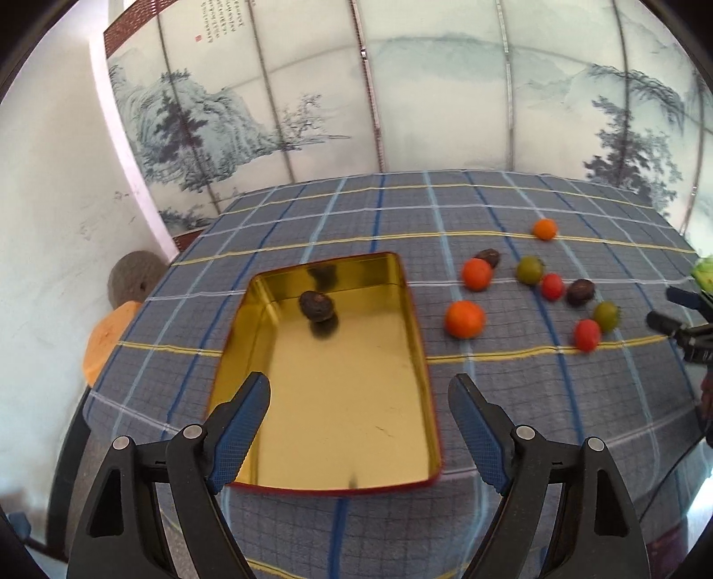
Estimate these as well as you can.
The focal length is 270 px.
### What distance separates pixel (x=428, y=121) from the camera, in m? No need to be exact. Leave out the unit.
0.78

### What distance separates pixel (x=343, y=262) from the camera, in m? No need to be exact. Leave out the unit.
0.30

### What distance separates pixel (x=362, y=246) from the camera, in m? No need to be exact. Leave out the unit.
0.40

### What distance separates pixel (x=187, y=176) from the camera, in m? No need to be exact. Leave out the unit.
1.18

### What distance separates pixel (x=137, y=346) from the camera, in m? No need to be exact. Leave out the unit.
0.33

